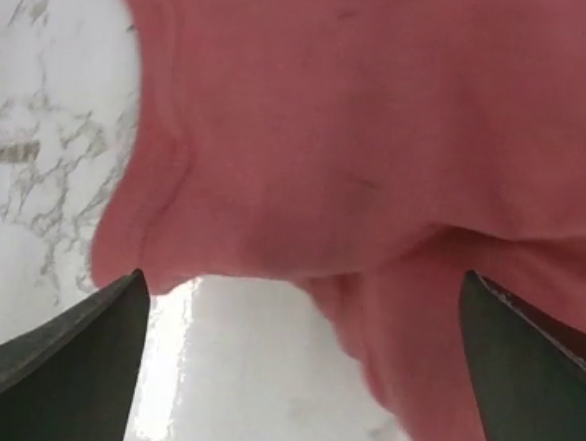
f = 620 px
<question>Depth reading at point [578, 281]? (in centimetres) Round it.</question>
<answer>20 centimetres</answer>
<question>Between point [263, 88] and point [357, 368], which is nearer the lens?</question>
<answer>Point [263, 88]</answer>
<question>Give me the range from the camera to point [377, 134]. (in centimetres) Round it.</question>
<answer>18 centimetres</answer>
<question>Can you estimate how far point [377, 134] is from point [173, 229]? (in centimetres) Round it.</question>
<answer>8 centimetres</answer>
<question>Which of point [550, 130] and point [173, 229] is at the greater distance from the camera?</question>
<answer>Point [173, 229]</answer>
